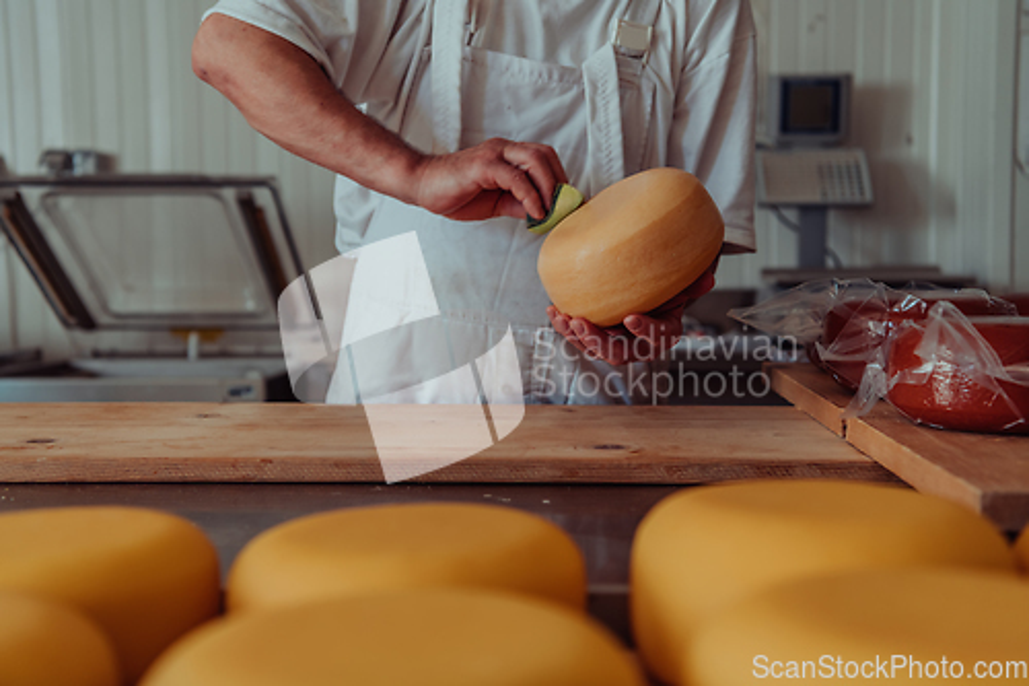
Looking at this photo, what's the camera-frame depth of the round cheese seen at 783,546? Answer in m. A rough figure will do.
About 0.72 m
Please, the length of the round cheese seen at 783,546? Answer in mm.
About 225 mm
